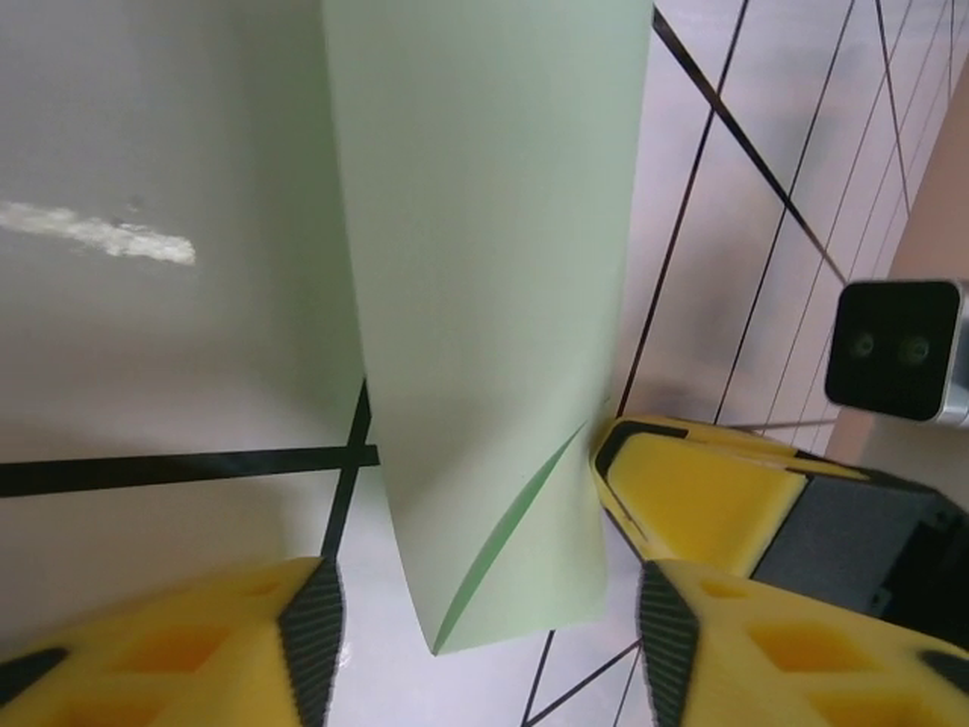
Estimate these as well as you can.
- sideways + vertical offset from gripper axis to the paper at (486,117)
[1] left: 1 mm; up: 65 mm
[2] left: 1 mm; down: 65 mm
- [1] left: 1 mm; up: 65 mm
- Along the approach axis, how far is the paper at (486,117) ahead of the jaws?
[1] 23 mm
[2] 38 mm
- [2] 38 mm
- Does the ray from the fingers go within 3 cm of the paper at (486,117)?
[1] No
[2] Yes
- [1] No
